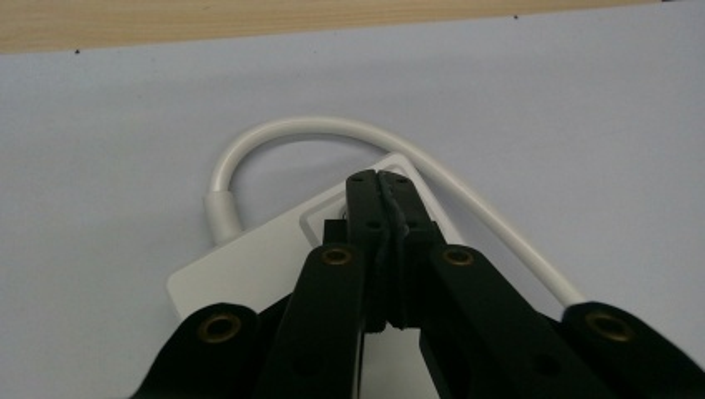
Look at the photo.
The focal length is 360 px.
What is the depth value of the white power strip at column 251, row 256 in cm? A rough figure will do. about 11 cm
What's the depth to pixel column 315, row 180 in cm? A rough figure will do. about 14 cm
If I drew a straight line from pixel column 411, row 316 to the white power strip at column 251, row 256, how long would it be in cm? A rough figure will do. about 5 cm
